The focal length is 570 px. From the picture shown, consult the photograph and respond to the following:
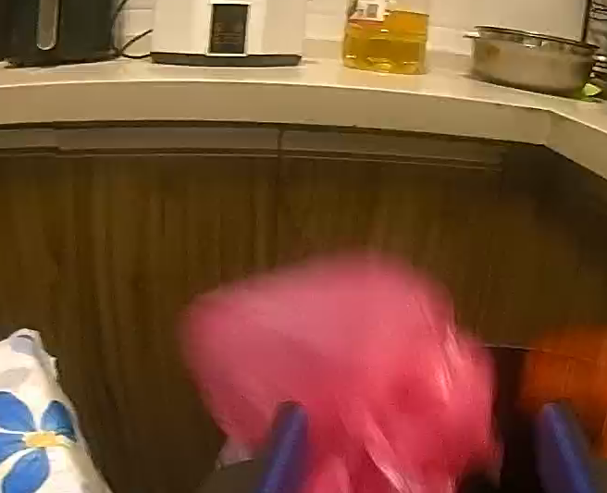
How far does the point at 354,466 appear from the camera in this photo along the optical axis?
11.4 cm

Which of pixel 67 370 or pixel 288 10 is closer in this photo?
pixel 67 370

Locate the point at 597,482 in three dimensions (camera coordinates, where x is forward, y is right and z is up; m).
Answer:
(0.077, 0.045, -0.038)

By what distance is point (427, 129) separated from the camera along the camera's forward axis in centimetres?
67.7

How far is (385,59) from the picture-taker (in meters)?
0.97

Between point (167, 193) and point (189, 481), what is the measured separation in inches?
18.96

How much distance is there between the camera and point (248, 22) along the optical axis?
0.85 metres

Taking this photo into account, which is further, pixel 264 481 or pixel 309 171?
pixel 309 171

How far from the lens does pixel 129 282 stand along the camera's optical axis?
2.454ft

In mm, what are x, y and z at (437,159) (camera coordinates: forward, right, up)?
(709, 168, 112)

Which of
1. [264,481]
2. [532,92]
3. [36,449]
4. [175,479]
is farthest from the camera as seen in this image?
[532,92]

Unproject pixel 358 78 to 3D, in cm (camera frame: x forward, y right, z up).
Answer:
(79.6, 7.3, 24.2)

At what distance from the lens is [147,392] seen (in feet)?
2.67

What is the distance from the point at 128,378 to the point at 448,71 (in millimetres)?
841

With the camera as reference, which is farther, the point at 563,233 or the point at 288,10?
the point at 288,10

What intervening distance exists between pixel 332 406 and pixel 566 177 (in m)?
0.64

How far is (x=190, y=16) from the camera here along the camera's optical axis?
841 mm

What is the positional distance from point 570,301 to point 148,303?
0.55m

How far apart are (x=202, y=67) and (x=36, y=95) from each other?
285mm

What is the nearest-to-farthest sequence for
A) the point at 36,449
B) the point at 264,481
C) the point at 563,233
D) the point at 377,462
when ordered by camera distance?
the point at 264,481 < the point at 377,462 < the point at 36,449 < the point at 563,233

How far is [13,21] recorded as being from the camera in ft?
2.85

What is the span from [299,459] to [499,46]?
1.04 metres

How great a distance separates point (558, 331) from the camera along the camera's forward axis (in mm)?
665
